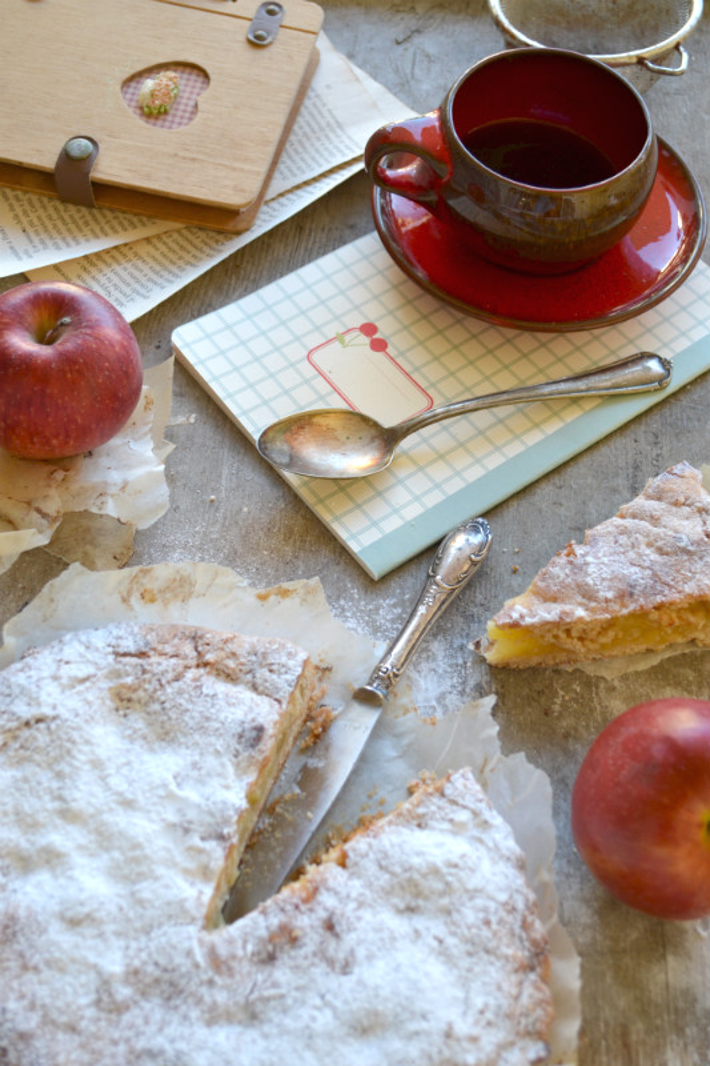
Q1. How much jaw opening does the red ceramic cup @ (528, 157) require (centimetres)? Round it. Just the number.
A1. 10

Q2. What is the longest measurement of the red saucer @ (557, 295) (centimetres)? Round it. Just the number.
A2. 13

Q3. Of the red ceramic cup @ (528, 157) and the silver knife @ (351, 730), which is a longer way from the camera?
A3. red ceramic cup

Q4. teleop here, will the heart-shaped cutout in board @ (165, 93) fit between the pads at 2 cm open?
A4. no

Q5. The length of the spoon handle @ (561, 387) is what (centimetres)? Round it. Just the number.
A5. 12

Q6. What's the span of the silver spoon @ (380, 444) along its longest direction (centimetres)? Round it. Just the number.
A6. 17

